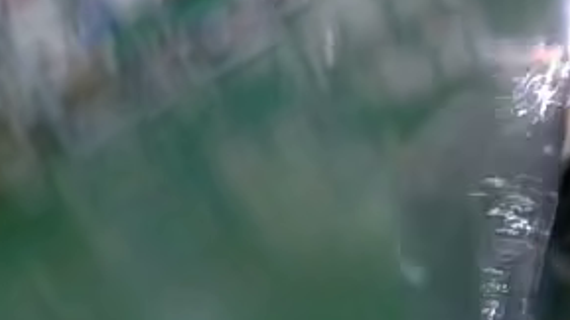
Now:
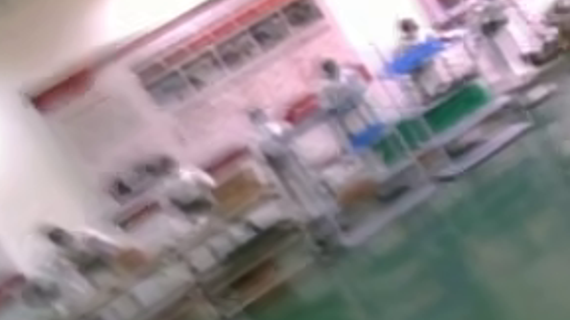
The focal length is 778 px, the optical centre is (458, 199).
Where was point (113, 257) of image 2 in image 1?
out of view
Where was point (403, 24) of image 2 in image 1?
out of view
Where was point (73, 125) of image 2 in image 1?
out of view
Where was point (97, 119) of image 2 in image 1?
out of view
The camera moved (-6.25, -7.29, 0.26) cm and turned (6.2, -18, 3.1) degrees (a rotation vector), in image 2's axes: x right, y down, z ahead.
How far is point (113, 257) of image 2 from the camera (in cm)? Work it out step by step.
Same point in image 1: out of view, so can't triangulate
Estimated depth ~ 599.6 cm
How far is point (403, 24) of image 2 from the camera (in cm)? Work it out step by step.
Same point in image 1: out of view, so can't triangulate
Estimated depth ~ 705.2 cm
